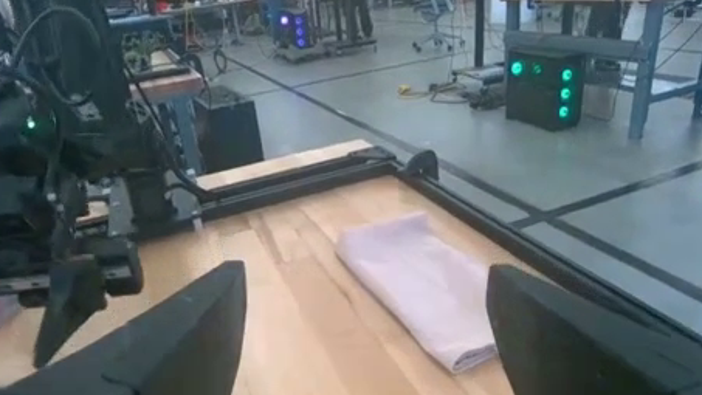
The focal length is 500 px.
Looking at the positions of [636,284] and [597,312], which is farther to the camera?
[636,284]

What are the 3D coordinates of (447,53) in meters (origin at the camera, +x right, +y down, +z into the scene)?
(0.959, -1.452, 5.155)

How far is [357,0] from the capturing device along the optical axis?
5.22 m

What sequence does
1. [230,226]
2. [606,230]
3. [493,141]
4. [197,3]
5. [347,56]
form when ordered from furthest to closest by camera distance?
1. [347,56]
2. [197,3]
3. [493,141]
4. [606,230]
5. [230,226]

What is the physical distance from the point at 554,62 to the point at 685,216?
1.42 metres

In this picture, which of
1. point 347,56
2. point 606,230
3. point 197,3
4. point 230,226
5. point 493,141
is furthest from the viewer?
point 347,56

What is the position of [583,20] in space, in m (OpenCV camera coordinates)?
(1.612, -1.229, 3.600)

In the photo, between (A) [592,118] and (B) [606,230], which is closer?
(B) [606,230]

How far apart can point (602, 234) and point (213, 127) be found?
1872mm

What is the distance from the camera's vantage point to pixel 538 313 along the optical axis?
3.41 inches

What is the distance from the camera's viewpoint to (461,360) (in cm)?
40.8

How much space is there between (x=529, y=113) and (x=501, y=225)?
3.21 meters

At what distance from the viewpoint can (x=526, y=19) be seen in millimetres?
3862

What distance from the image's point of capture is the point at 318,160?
2.849 feet

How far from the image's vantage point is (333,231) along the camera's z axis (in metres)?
0.65

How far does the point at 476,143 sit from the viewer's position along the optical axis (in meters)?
3.33

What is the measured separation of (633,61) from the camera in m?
3.14

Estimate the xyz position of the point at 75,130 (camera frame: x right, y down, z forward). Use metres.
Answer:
(-0.246, -0.059, 0.433)

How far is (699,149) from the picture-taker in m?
2.90

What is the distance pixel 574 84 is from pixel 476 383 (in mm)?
3339

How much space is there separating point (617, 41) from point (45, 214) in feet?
11.58

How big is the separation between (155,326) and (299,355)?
1.277ft

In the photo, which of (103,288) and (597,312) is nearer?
(597,312)
